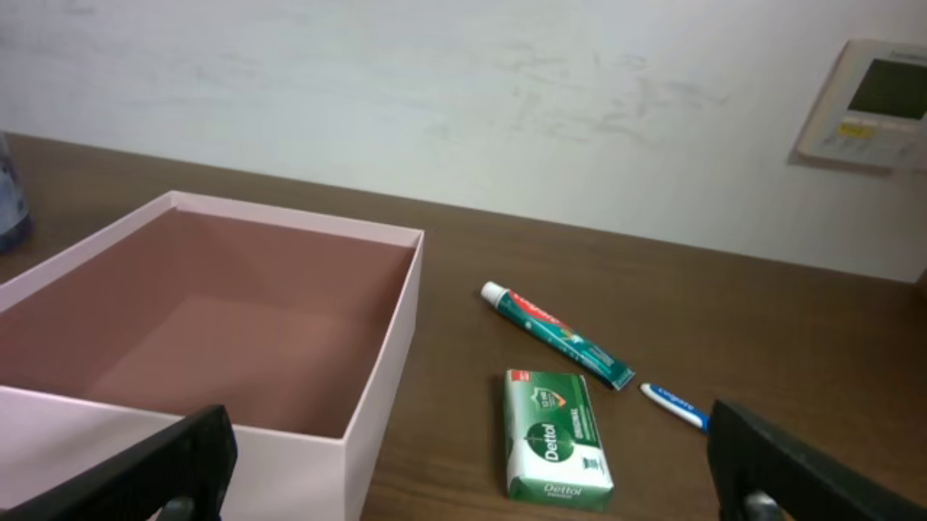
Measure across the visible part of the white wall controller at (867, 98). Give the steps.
Physical span ≈ 13.1 cm
Opposite edges: (861, 163), (874, 41)
Apparent span = sqrt((874 - 861)^2 + (163 - 41)^2) = 123 px
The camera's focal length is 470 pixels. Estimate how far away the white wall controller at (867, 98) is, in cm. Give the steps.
Distance from the camera = focal length * physical span / apparent span = 470 * 13.1 / 123 = 50.1 cm
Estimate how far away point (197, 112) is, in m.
0.61
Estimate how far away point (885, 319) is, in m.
0.52
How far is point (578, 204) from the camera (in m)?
0.61
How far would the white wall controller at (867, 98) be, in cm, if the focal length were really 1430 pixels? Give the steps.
Distance from the camera = focal length * physical span / apparent span = 1430 * 13.1 / 123 = 152.3 cm
